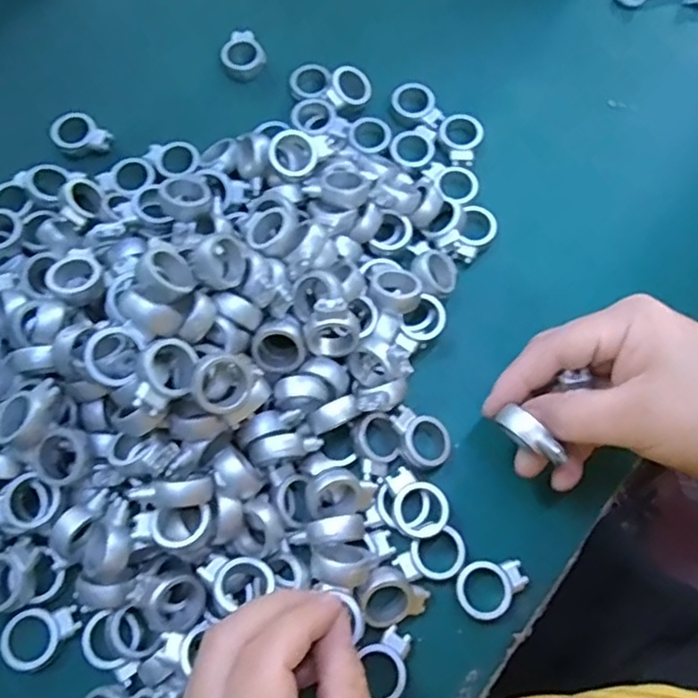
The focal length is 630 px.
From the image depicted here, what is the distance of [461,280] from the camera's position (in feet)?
1.18

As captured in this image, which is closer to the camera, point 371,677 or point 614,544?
point 371,677

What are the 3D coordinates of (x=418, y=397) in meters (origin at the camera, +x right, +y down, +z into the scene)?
(0.037, 0.026, 0.336)

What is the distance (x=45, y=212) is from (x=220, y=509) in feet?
0.68

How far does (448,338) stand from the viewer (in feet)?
1.14

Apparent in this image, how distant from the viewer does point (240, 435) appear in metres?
0.30

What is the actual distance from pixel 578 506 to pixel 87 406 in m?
0.25

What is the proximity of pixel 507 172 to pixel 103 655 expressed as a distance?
337mm

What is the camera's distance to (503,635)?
301 millimetres

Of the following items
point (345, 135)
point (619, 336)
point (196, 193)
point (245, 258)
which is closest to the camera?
point (619, 336)

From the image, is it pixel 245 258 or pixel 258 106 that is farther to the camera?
pixel 258 106

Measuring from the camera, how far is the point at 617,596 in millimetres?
425

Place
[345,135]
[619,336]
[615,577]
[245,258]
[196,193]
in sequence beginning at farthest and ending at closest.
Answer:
[615,577], [345,135], [196,193], [245,258], [619,336]

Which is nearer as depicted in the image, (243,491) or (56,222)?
(243,491)

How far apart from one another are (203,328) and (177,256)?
0.04 metres

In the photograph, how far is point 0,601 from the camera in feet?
0.96

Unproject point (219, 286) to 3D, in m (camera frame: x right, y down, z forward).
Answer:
(-0.060, -0.029, 0.294)

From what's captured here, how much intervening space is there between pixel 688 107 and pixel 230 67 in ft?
0.97

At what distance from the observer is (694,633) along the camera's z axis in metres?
0.40

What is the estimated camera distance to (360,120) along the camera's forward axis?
1.263ft

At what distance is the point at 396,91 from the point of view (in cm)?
39.2

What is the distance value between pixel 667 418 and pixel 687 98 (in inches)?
10.33

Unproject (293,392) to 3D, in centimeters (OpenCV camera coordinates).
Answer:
(-2.7, 2.1, 30.1)
